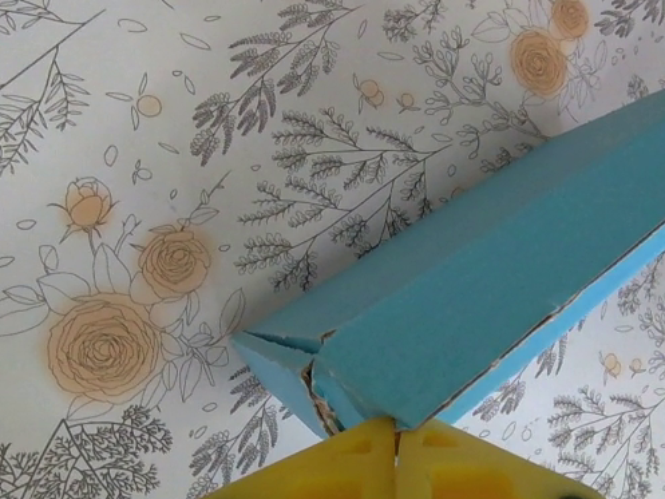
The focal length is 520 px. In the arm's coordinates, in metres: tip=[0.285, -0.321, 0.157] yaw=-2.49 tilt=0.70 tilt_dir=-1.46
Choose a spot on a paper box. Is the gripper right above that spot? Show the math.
Paper box: at (412, 335)
Where the gripper would land: (267, 375)
Offset right in the image ≈ 0.009 m
Offset up in the image ≈ 0.018 m
Image right, in the arm's axes = (cos(yaw), sin(yaw)) = (cos(-2.49), sin(-2.49)) = (-0.795, -0.606)
Image up, in the arm's axes = (-sin(yaw), cos(yaw)) = (0.606, -0.795)
Move = offset right * image right + offset up * image up = 0.009 * (-0.795, -0.606) + 0.018 * (0.606, -0.795) = (0.004, -0.020) m
Target = tip + move = (0.285, -0.321) + (0.004, -0.020) = (0.289, -0.341) m
Length of the move = sqrt(0.004^2 + (-0.020)^2) = 0.02040 m
Lined up (within 0.02 m)? 0.02040 >= 0.02, so no
